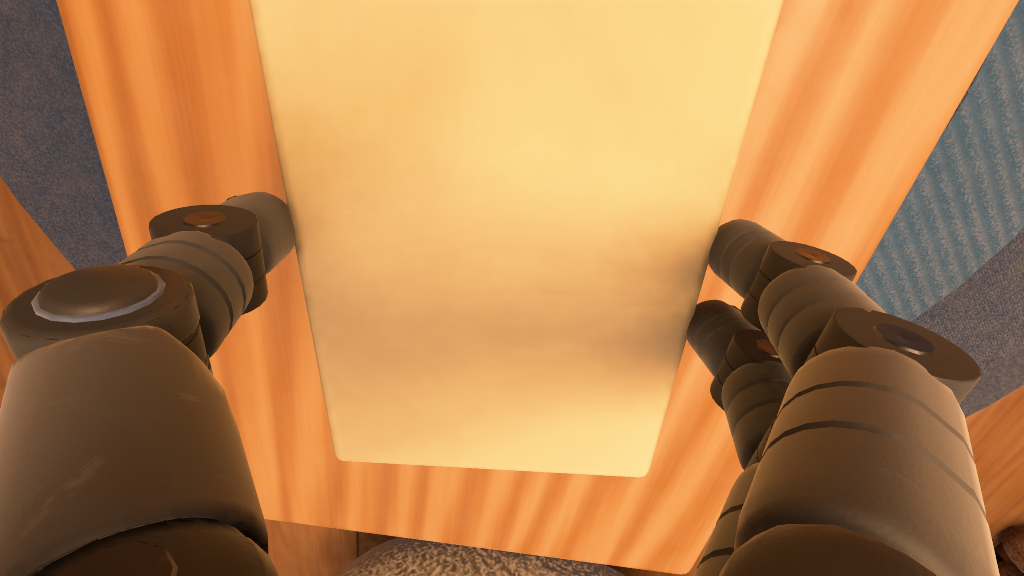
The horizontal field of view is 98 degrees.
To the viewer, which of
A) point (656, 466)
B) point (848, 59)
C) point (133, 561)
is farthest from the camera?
point (656, 466)

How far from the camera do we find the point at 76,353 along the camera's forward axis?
2.69 inches

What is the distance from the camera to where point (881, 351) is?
7.8cm

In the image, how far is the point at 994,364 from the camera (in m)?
0.907

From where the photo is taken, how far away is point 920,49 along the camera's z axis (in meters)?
0.279

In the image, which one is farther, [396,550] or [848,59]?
[396,550]

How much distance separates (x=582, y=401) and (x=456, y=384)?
5.0 centimetres

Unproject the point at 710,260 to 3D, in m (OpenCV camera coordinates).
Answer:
(0.065, -0.009, 0.147)

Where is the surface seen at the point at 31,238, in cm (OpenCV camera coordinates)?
(-93.1, -9.6, 87.3)

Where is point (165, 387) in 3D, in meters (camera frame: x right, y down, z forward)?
(-0.052, 0.015, 0.067)

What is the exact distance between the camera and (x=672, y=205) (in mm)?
139

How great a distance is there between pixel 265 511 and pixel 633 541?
42.4cm

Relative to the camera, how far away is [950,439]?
62 mm

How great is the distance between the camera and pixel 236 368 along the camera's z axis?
16.58 inches

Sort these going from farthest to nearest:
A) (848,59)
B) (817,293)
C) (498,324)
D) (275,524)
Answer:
(275,524), (848,59), (498,324), (817,293)

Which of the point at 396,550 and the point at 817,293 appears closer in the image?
the point at 817,293

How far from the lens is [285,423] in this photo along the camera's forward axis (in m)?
0.452

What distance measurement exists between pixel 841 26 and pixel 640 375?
0.267 m

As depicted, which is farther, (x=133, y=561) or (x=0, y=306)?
(x=0, y=306)

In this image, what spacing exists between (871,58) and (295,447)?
1.891 feet

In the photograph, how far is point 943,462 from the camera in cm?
5.6

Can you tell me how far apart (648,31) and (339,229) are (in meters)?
0.107
